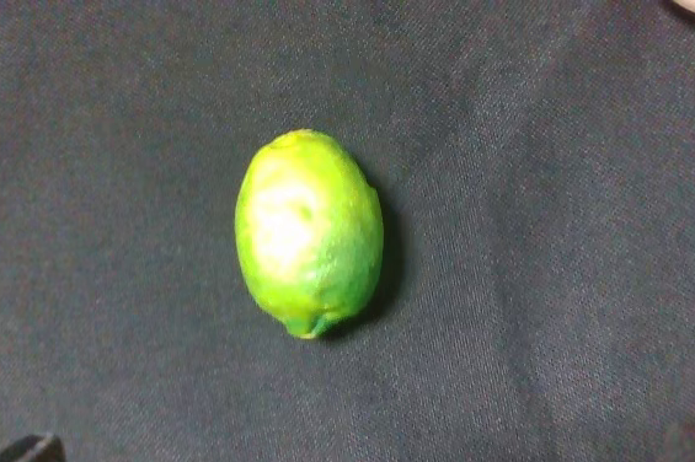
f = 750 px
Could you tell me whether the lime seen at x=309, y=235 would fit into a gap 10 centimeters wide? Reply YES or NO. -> YES.
